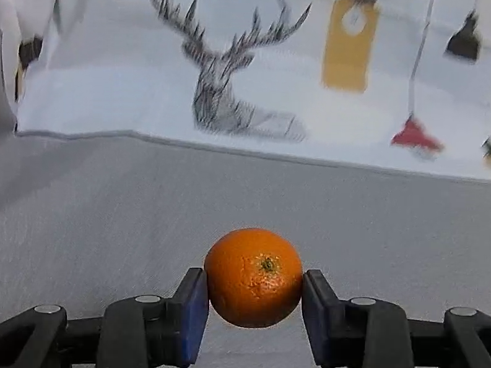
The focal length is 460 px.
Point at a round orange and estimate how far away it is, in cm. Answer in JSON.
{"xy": [252, 268], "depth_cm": 14.7}
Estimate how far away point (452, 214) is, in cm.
45.6
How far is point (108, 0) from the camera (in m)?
0.43
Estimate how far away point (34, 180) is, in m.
0.33
